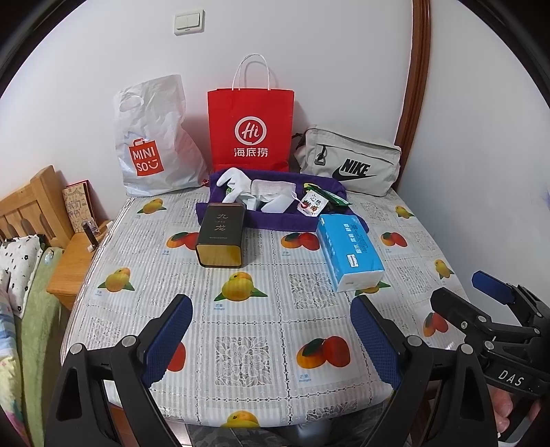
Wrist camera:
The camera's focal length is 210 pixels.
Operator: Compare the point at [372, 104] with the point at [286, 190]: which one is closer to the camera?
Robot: The point at [286, 190]
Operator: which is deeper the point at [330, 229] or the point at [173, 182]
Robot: The point at [173, 182]
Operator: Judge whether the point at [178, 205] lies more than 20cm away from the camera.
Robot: Yes
